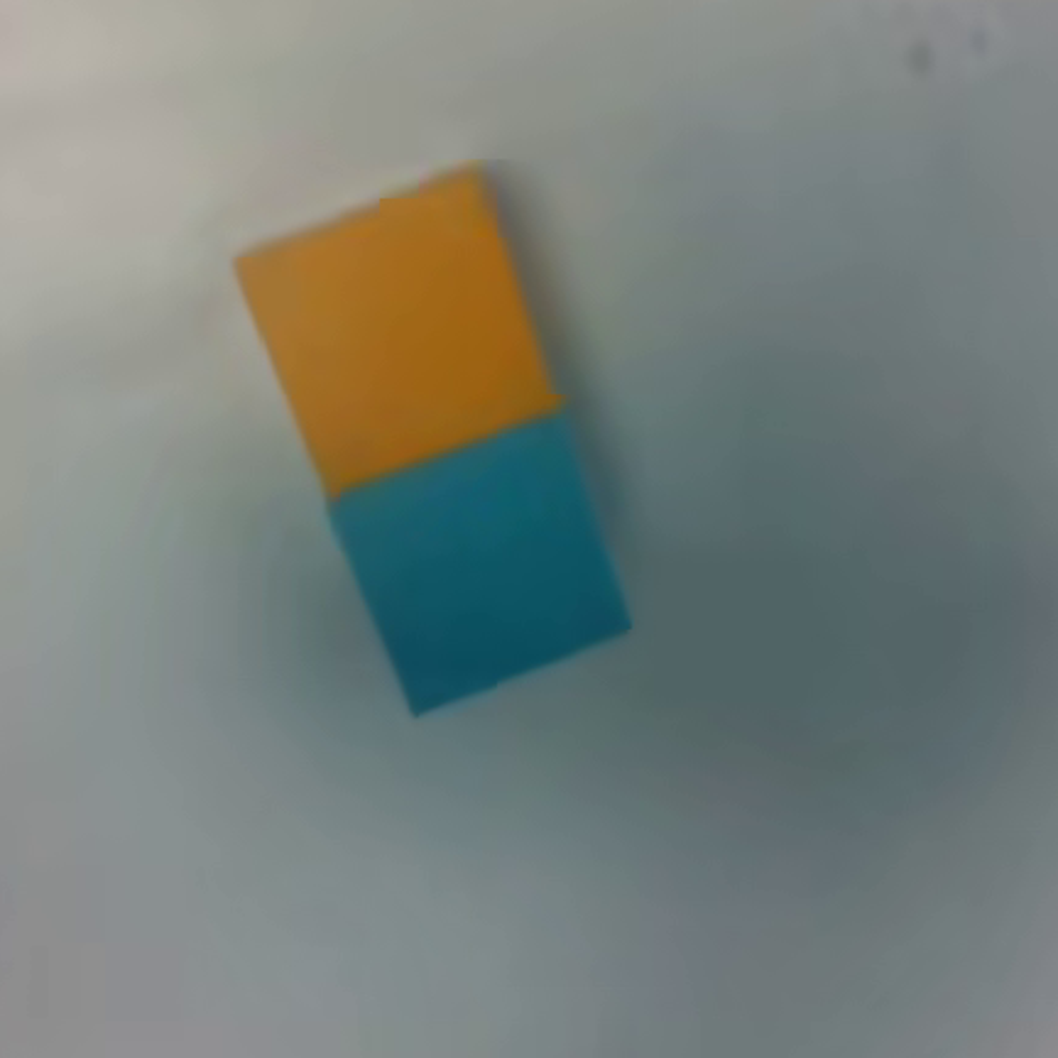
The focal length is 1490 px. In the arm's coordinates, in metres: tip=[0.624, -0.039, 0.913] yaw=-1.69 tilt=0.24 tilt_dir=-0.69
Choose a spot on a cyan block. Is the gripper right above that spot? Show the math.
Cyan block: at (417, 535)
Going straight down, the gripper lands at: (387, 534)
Error right in the image ~ 0.005 m
Error up in the image ~ 0.000 m
Image right, in the arm's axes = (cos(yaw), sin(yaw)) = (cos(-1.69), sin(-1.69)) = (-0.119, -0.993)
Image up, in the arm's axes = (-sin(yaw), cos(yaw)) = (0.993, -0.119)
Move = error right * image right + error up * image up = 0.005 * (-0.119, -0.993) + 0.000 * (0.993, -0.119) = (-0.001, -0.005) m
Goal = tip + move = (0.624, -0.039) + (-0.001, -0.005) = (0.623, -0.044) m
Distance to move = sqrt((-0.001)**2 + (-0.005)**2) = 0.005 m
Lined up (within 0.02 m)? 0.005 < 0.02, so yes
